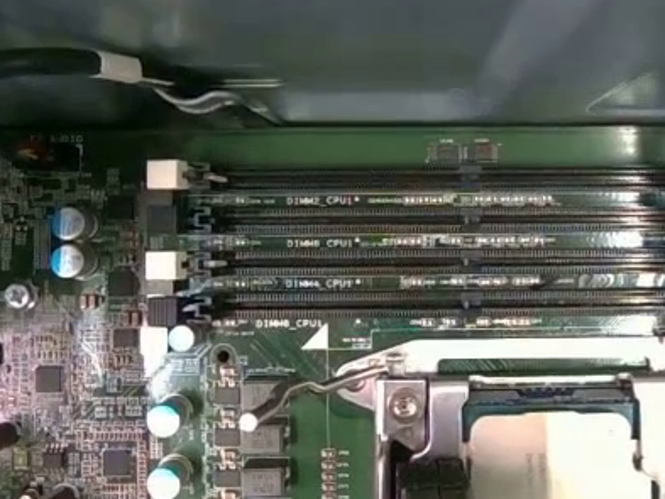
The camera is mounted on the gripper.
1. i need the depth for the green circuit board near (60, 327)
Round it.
about 17 cm
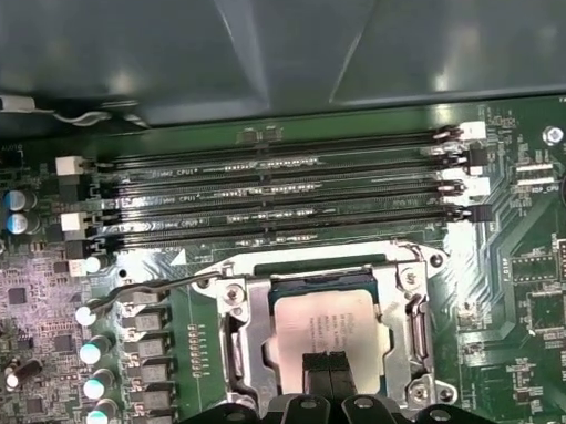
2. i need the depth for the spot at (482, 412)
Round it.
about 18 cm
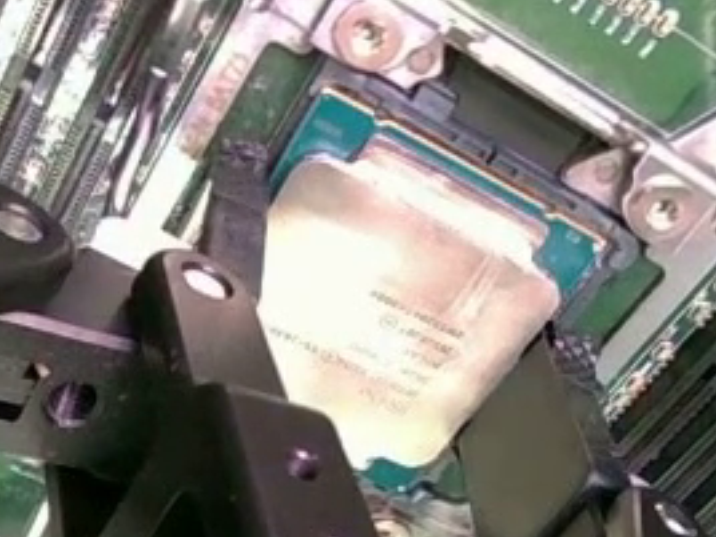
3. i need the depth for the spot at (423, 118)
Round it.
about 14 cm
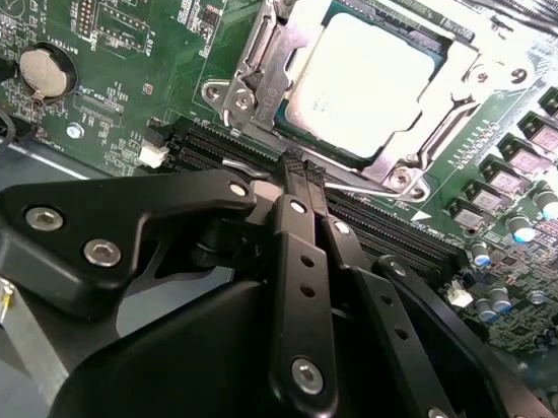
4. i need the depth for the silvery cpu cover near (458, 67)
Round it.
about 13 cm
